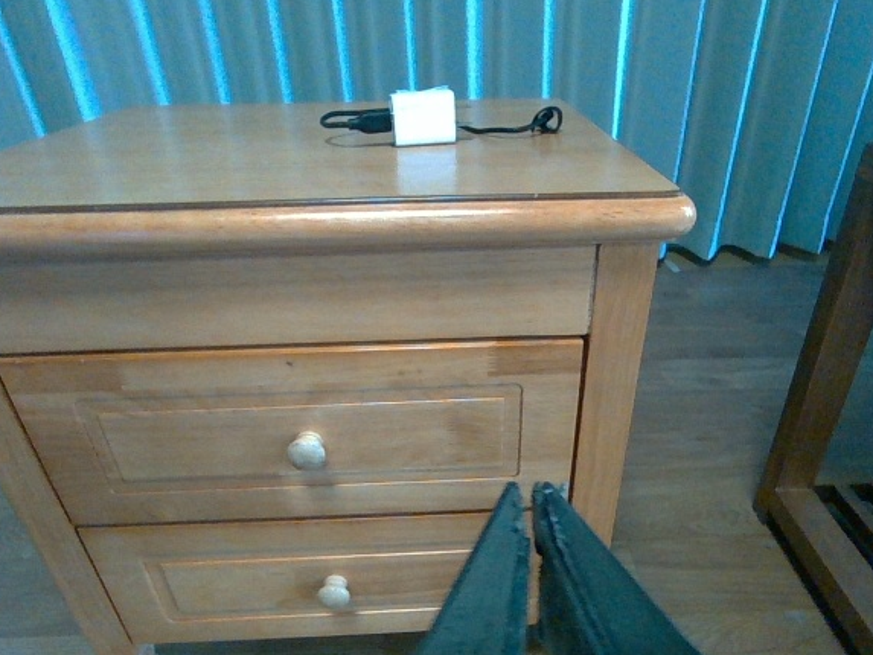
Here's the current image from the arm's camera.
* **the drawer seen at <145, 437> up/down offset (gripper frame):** down by 18.0 centimeters
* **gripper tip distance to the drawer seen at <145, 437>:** 38.3 centimeters
